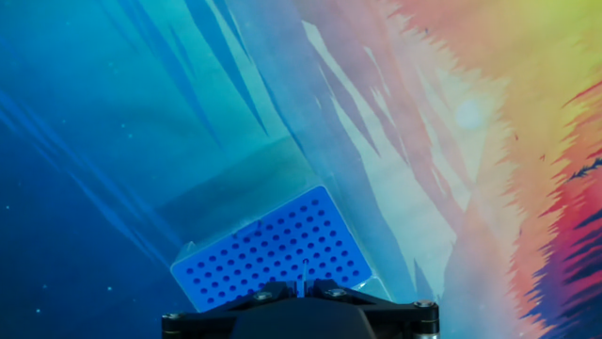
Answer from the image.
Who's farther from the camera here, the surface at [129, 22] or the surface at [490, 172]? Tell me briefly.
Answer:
It would be the surface at [490, 172].
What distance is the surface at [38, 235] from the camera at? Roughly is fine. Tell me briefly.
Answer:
0.32 meters from the camera.
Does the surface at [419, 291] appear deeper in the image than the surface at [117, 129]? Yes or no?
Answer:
yes
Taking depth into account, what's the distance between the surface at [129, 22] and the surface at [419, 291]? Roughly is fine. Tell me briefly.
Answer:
Roughly 0.30 meters in a straight line.
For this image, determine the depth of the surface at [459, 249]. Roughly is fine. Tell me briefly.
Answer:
Its depth is about 0.35 meters.
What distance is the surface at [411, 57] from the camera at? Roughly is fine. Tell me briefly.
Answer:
Close to 0.30 meters.
